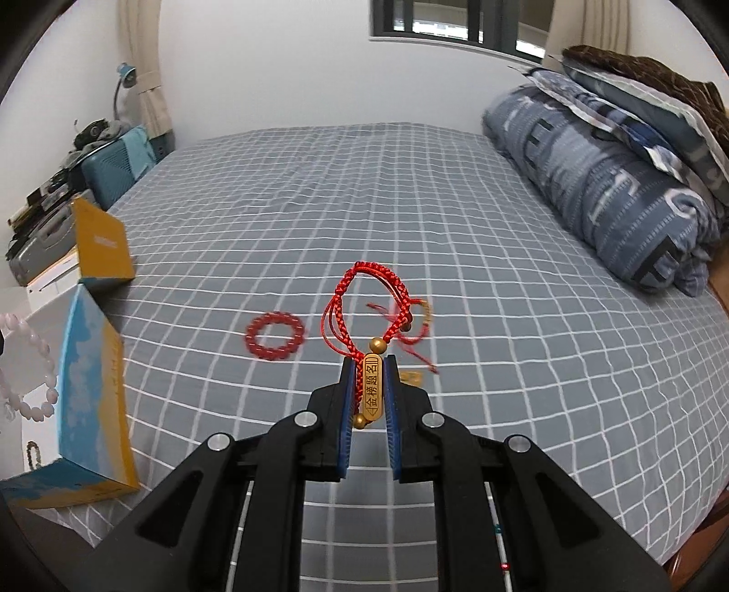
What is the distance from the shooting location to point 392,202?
1.981ft

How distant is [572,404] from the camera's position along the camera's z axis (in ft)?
0.788

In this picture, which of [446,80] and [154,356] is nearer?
[154,356]

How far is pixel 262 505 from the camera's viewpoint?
43 mm

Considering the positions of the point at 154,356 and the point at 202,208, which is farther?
the point at 202,208

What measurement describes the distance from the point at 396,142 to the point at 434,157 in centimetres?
15.3

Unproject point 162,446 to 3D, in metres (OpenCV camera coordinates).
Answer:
(-0.221, 0.159, 0.202)

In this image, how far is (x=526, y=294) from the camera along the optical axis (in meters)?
0.375

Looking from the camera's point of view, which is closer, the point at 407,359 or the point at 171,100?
the point at 407,359

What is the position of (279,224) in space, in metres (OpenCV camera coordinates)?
(-0.186, -0.144, 0.526)

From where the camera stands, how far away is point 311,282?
0.393 metres

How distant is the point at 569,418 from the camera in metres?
0.230

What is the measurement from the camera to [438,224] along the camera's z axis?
531mm

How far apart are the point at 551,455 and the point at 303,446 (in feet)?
0.890

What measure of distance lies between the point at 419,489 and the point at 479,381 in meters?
0.131

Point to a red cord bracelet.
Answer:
[364, 309]

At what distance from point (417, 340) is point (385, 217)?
1.042 feet

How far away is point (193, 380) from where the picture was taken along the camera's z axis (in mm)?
262
